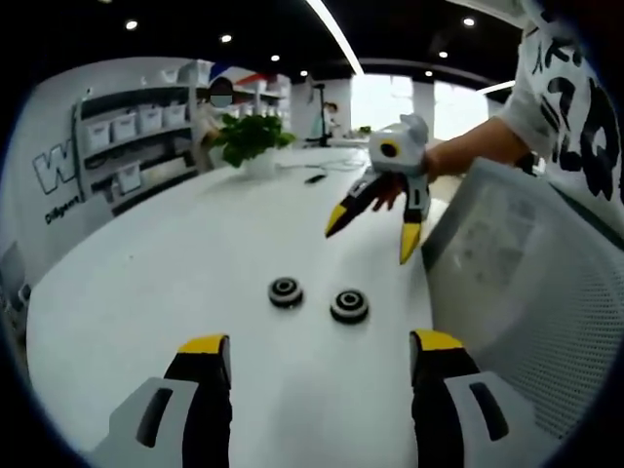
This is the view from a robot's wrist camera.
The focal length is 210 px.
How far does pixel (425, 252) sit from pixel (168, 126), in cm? Around 248.7 cm.
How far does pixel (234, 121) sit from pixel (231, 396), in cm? Around 93.3 cm.
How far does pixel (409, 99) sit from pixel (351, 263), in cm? Around 540.0 cm.
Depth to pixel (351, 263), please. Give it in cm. I'd say 30.8 cm.
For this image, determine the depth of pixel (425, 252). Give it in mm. Approximately 345 mm.
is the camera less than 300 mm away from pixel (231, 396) yes
